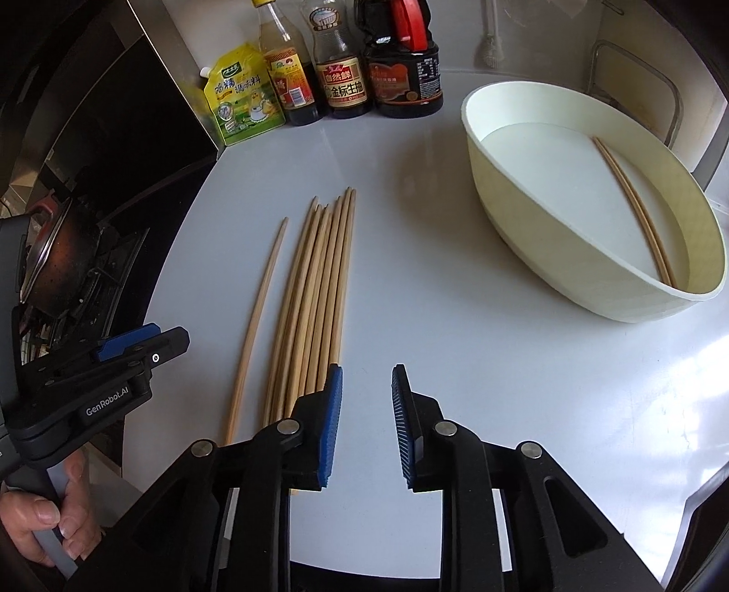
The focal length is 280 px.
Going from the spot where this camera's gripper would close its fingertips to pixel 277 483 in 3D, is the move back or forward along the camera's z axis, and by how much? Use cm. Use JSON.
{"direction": "back", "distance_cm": 7.4}

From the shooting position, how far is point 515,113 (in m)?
0.232

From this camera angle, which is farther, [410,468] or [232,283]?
[232,283]

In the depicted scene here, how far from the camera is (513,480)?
0.060 metres

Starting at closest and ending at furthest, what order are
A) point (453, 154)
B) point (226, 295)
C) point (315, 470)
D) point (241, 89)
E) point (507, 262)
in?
point (315, 470) < point (507, 262) < point (226, 295) < point (453, 154) < point (241, 89)

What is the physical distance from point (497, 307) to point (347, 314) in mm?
112

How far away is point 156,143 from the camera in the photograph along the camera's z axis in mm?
336

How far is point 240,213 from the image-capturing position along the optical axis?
29.7cm

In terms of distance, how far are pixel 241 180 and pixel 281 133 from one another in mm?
120

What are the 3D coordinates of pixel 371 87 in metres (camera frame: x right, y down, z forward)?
(0.007, -0.323, 0.312)

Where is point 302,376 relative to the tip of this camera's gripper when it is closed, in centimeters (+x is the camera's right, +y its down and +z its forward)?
(-4.6, 1.1, 6.2)

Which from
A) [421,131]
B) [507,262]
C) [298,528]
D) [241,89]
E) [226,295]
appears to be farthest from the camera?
[241,89]

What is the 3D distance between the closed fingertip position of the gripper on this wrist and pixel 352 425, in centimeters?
6.2

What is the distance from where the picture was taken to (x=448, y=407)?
0.168 meters

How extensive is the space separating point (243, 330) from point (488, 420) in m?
0.202

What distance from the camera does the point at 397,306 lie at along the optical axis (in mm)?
206

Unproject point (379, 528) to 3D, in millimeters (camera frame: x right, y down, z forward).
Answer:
(9, 141, 141)

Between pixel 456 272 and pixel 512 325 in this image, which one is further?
pixel 456 272

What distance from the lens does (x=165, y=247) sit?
1.030 feet

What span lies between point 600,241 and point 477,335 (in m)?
0.137

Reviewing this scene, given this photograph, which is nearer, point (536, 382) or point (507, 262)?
point (536, 382)

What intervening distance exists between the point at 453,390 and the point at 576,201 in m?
0.198

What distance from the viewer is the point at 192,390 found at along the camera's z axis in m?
0.209

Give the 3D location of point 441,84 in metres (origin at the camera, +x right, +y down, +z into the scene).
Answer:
(0.122, -0.366, 0.332)

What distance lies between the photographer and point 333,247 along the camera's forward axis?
23.6cm

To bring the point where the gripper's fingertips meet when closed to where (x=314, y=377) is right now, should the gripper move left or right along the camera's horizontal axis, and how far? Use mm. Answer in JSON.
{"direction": "left", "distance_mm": 38}

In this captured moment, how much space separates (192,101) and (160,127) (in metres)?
0.080
